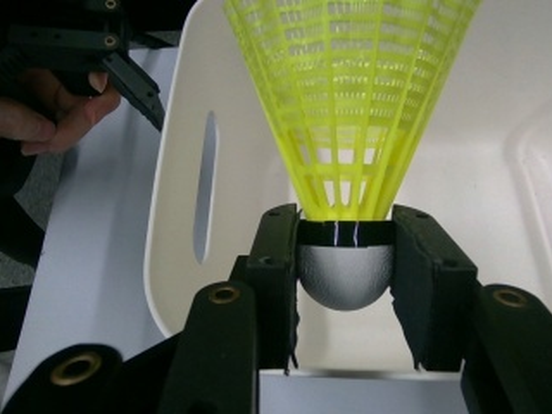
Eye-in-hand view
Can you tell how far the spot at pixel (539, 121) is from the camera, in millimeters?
264 millimeters
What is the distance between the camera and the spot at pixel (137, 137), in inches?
13.1 inches
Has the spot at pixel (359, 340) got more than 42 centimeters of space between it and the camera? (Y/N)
N
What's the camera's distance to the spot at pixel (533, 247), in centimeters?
25.4 centimeters
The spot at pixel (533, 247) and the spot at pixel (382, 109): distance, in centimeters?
24.8 centimeters
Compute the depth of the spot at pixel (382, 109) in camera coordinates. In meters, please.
0.074 meters
